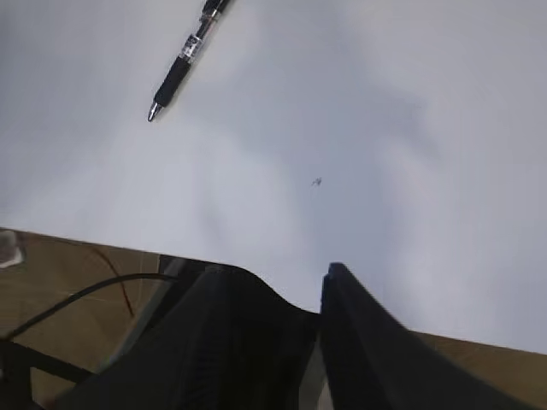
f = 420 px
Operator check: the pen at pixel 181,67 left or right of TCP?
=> left
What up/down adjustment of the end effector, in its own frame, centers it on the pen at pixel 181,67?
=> up 2.5 centimeters
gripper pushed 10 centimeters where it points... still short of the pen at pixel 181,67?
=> yep
